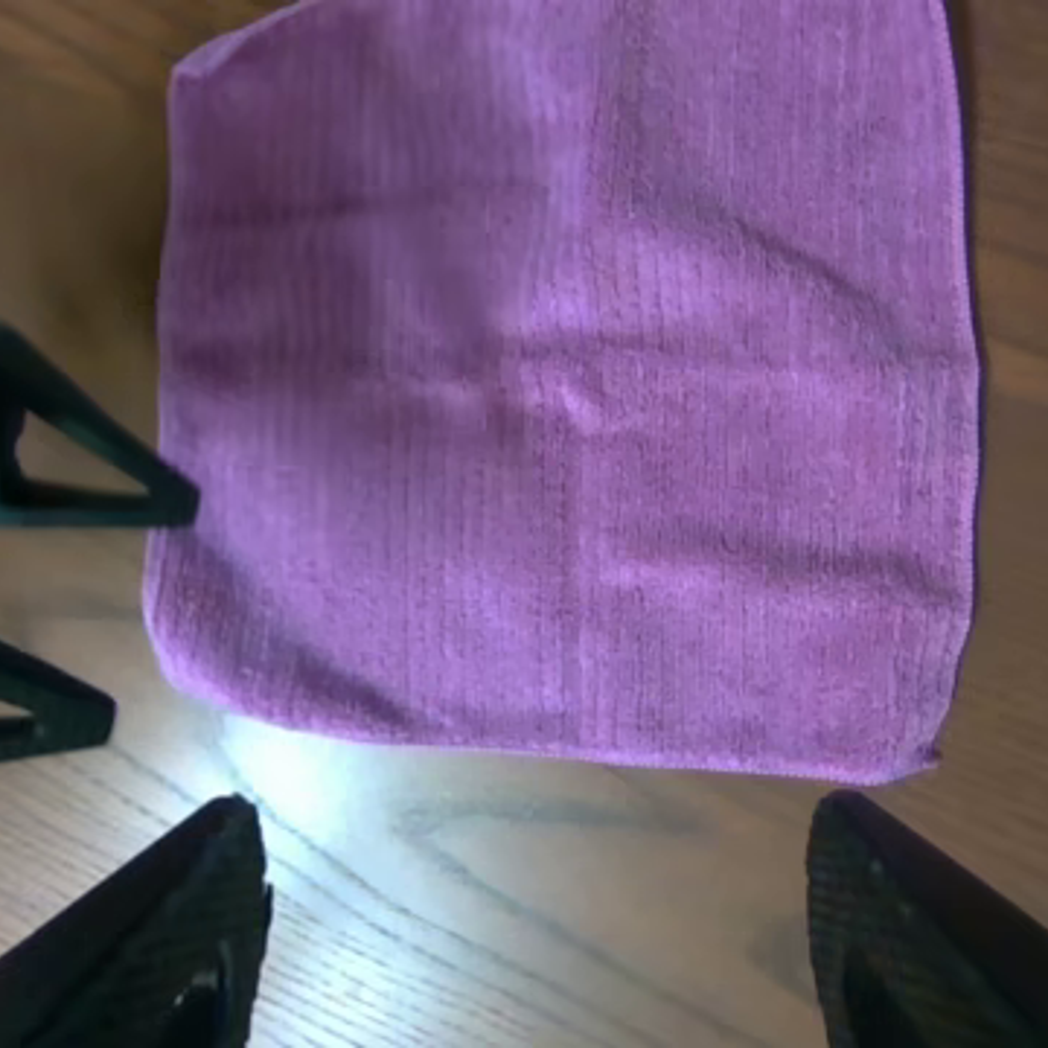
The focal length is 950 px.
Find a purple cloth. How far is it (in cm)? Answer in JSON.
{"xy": [569, 310], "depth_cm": 35.0}
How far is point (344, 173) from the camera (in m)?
0.368
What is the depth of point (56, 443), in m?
0.350
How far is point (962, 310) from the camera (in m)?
0.322
